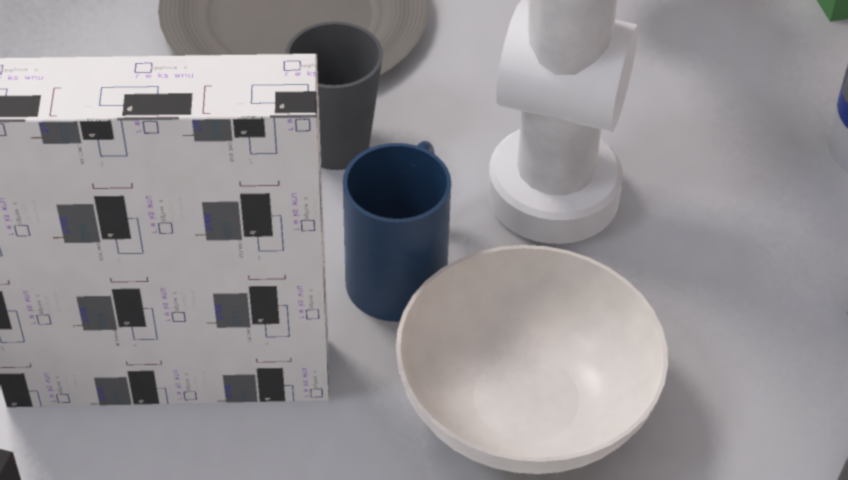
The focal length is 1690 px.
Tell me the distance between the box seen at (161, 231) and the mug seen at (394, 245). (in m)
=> 0.191m
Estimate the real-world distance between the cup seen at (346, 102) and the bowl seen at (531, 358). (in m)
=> 0.240m
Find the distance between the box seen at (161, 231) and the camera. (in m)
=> 1.051m
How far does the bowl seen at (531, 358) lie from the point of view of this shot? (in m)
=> 1.216m
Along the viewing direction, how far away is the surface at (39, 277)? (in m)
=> 1.080m
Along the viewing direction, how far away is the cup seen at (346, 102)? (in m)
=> 1.274m
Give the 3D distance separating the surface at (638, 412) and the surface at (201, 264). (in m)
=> 0.314m
